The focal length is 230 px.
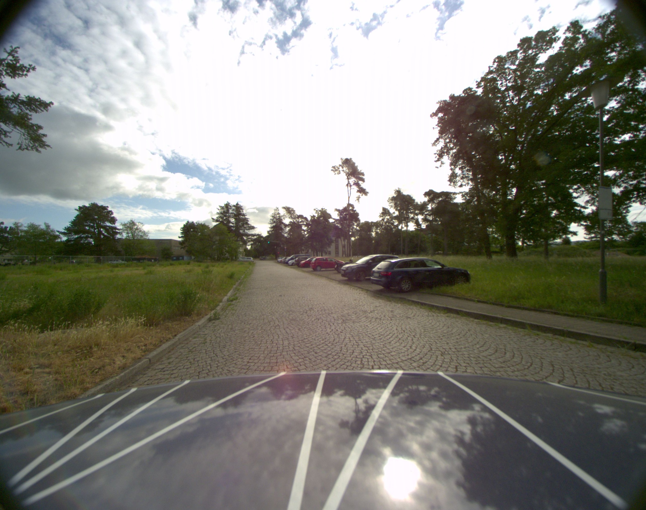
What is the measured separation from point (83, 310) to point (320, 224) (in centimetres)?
7266

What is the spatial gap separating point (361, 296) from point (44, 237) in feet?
334

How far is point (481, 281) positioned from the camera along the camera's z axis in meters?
9.34

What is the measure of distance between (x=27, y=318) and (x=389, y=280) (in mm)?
10289

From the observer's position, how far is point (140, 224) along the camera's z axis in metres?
75.4

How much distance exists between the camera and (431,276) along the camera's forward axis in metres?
9.64

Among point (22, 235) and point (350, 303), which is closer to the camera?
point (350, 303)

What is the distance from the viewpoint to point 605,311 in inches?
199

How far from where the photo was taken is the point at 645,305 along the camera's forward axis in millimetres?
4968

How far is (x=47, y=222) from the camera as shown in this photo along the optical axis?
67383 millimetres

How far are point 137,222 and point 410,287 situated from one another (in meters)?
93.4

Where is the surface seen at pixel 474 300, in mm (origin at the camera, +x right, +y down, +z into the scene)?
(4846, 1372, 7303)

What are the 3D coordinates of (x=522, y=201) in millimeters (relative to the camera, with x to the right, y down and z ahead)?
(21509, -6104, 24584)

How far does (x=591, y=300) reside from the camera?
5.62 m

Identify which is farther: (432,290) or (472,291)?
(432,290)

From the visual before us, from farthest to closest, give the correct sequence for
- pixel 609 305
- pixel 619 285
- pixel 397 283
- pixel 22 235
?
pixel 22 235 → pixel 397 283 → pixel 619 285 → pixel 609 305

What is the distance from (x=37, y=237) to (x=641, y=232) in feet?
601

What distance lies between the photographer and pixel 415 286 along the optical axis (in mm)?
9499

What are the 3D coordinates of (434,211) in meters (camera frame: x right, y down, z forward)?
(29.62, -12.39, 61.03)

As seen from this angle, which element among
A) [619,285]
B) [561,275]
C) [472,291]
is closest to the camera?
[619,285]

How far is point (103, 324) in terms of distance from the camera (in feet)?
18.4

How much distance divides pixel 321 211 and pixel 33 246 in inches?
3348

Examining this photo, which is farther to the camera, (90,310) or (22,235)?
(22,235)
